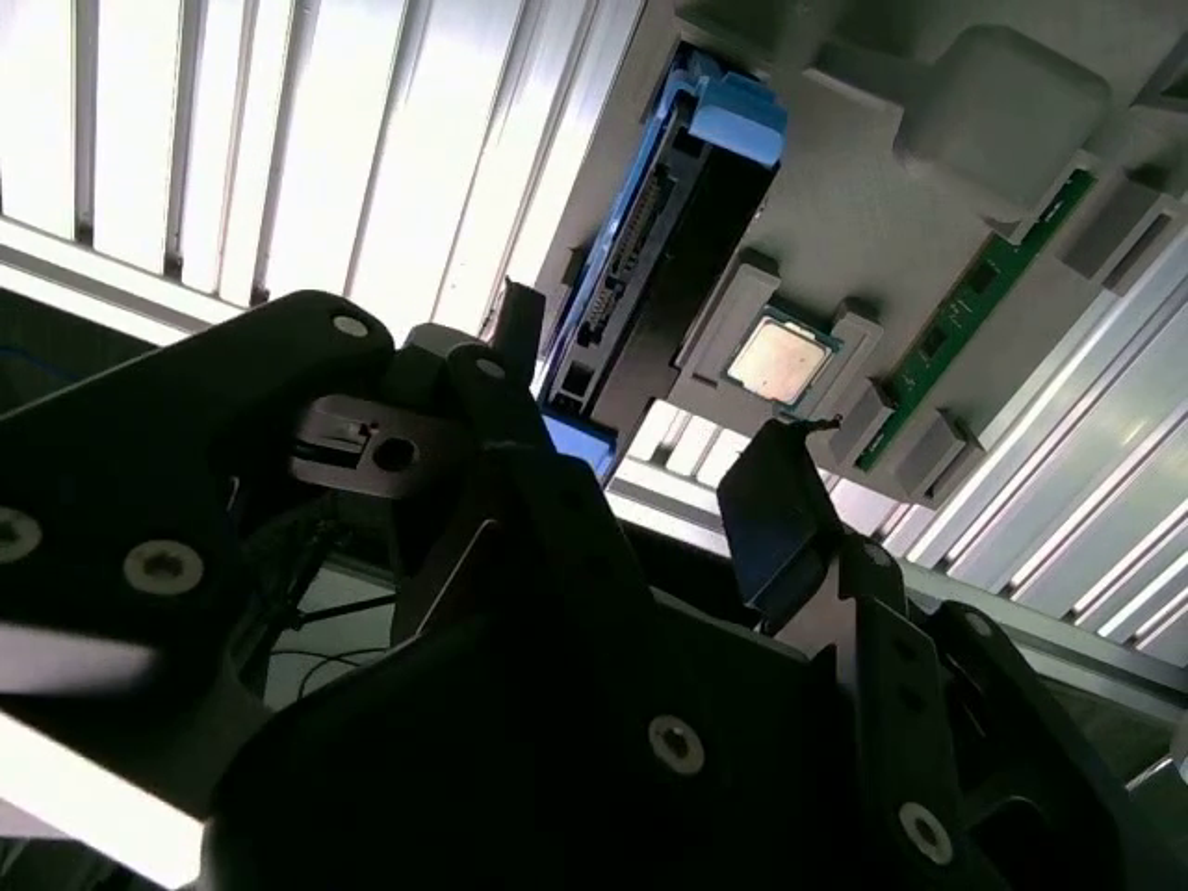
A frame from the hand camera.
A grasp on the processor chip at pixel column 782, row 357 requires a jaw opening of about 3.2 centimetres.
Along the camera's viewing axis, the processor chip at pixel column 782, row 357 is 29.9 centimetres out.
